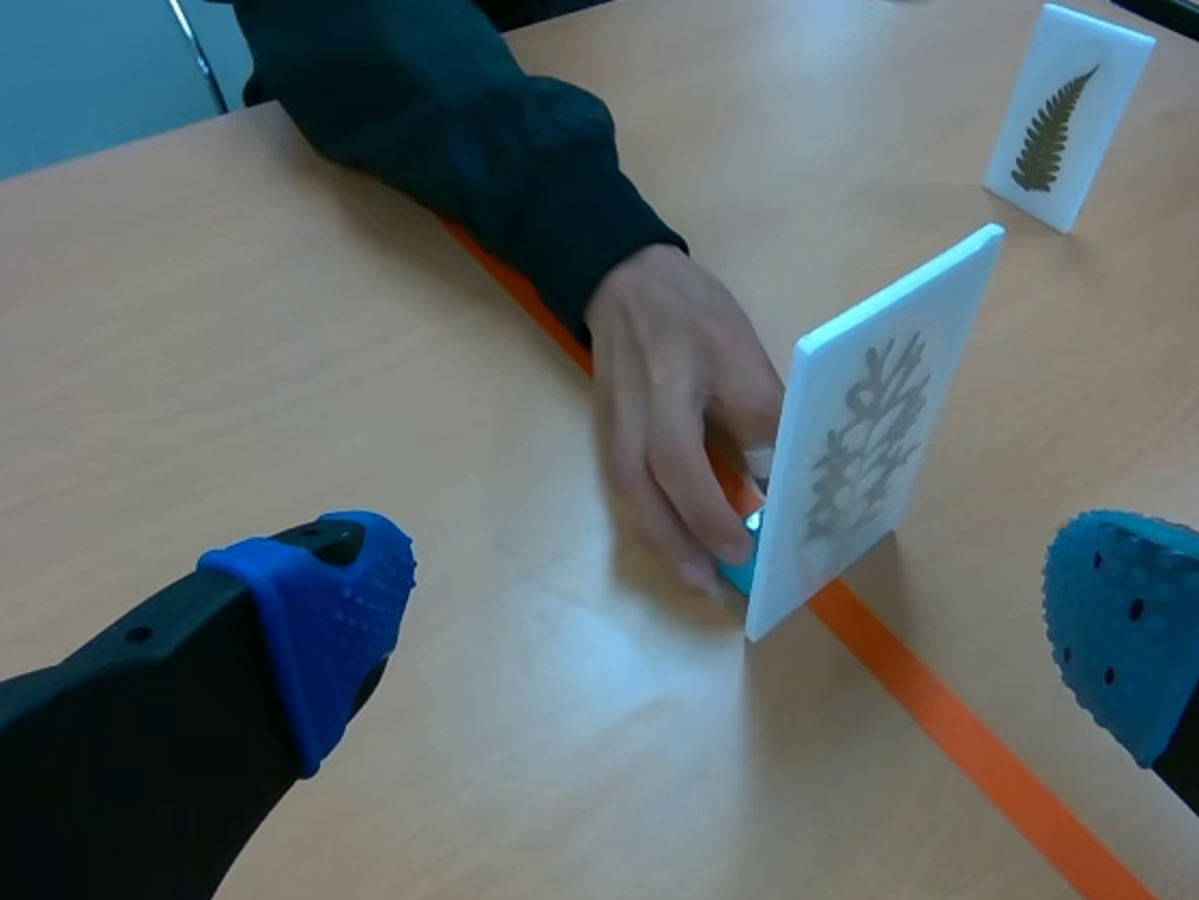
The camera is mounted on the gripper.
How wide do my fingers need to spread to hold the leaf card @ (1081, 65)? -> ~6 cm.
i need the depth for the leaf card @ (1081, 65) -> ~45 cm.
